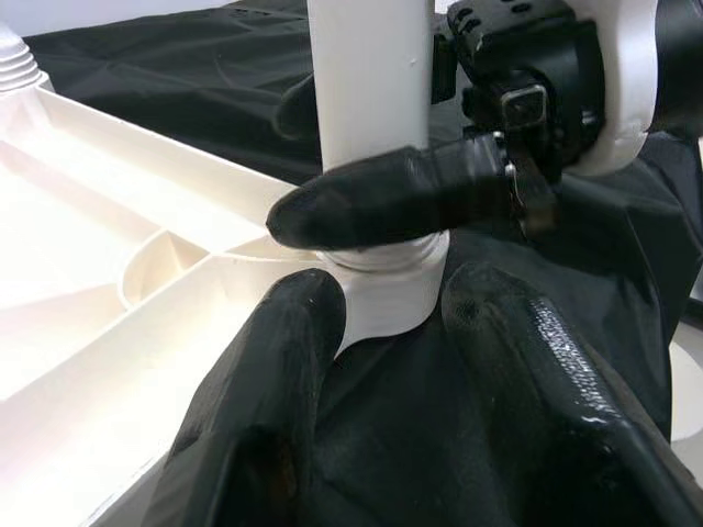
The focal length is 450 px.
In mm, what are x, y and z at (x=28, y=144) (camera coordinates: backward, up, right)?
(-259, 73, -193)

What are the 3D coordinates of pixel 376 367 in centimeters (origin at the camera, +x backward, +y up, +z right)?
(-15.9, -3.6, 0.8)

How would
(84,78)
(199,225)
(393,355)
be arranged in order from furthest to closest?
(84,78)
(199,225)
(393,355)

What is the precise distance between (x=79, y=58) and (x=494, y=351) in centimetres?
44.3

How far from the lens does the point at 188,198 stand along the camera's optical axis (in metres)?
0.217

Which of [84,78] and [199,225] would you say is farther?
[84,78]

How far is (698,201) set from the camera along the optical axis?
0.234m

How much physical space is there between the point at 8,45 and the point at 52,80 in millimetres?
65

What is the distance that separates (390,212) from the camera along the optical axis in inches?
4.75

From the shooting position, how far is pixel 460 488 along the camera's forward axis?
126 mm

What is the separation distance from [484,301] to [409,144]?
6.8 centimetres

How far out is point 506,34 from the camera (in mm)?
117

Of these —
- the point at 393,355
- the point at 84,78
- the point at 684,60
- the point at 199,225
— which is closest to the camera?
the point at 684,60

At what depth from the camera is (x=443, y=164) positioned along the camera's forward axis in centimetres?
11.8

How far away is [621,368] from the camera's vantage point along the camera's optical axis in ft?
0.560

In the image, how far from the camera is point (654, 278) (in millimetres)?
202

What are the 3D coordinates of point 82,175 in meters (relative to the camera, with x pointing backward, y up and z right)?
(-0.232, 0.049, -0.144)

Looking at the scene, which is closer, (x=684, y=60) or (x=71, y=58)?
(x=684, y=60)

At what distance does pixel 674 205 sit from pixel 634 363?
0.097m

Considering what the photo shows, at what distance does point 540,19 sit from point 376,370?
0.120 meters

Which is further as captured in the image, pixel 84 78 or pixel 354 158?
pixel 84 78

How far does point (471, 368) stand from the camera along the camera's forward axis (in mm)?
85

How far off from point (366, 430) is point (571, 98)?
0.375 feet
